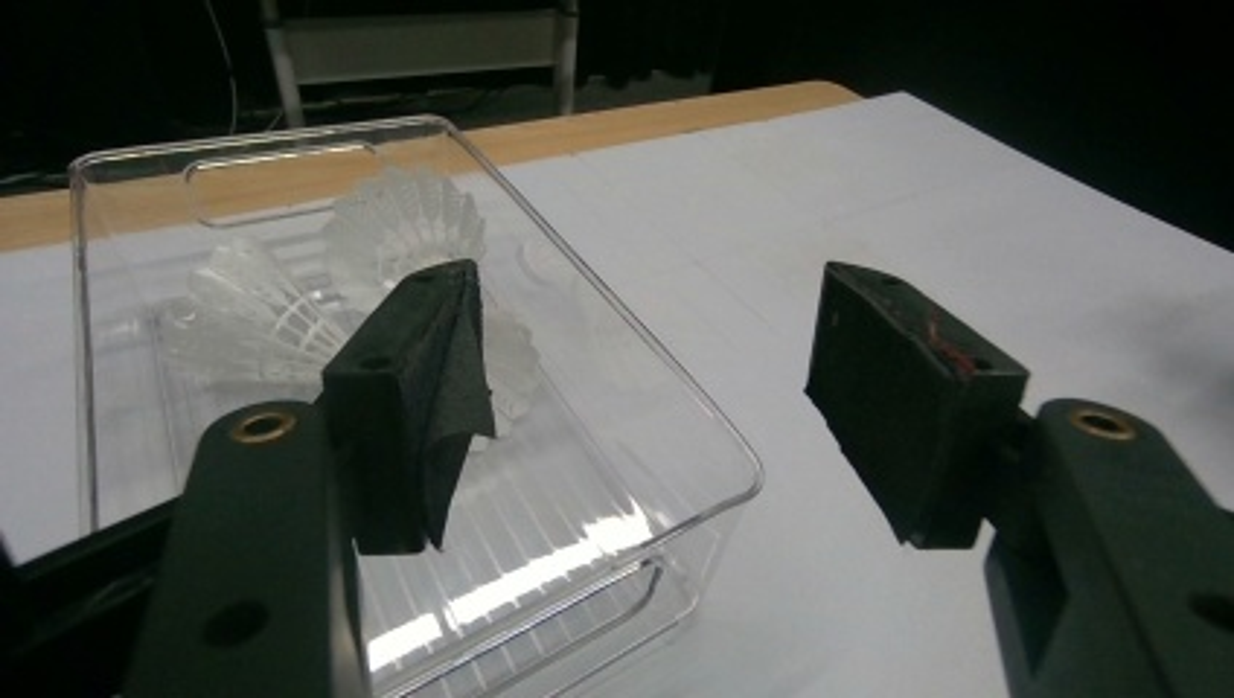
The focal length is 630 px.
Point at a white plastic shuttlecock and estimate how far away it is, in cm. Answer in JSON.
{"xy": [245, 330], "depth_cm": 23.8}
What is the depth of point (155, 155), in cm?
26.5
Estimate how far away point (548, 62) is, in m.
1.786
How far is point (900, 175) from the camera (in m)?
0.523
